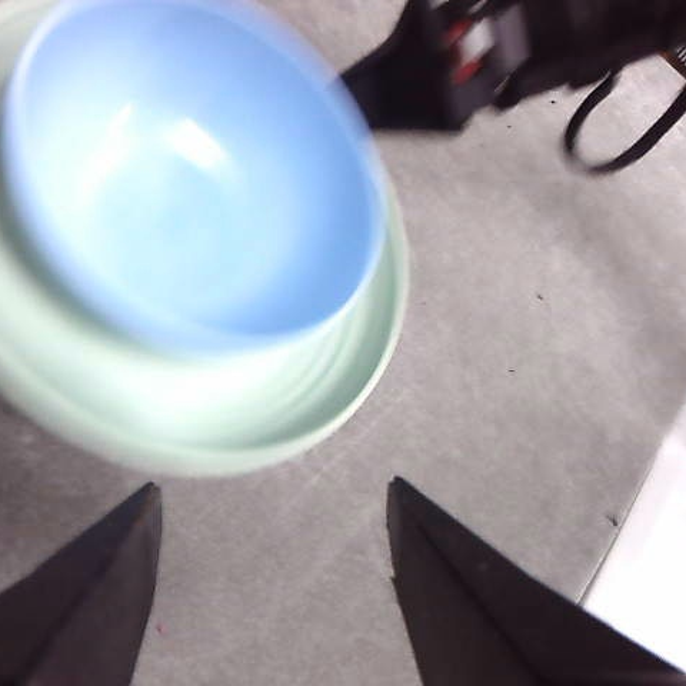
how much do we shift the wrist sideways to center the fingers on the bowl located at column 195, row 185
[cm] Digits only. Positive means right. Answer: -3.8
Is the gripper's aim off the green plate located at column 280, row 408 by no more than 3.4 centimetres? Answer: No.
As viewed from the wrist camera, by how much is the bowl located at column 195, row 185 above or below the gripper's line in cm? Digits only. Use signs: + is down. Answer: -3.5
How far is it, along the gripper's heading, from the fingertips to the bowl located at column 195, row 185 in cm? Digits only. Answer: 19.6
